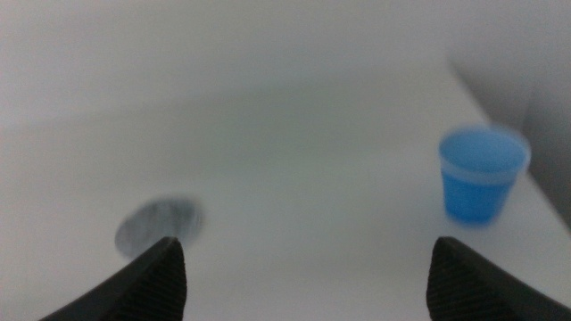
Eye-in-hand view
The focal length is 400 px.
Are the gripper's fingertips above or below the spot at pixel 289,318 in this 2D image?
Above.
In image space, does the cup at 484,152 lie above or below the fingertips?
Above.
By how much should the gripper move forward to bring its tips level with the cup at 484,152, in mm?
~242mm.
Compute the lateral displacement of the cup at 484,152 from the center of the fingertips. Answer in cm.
17.0cm right.
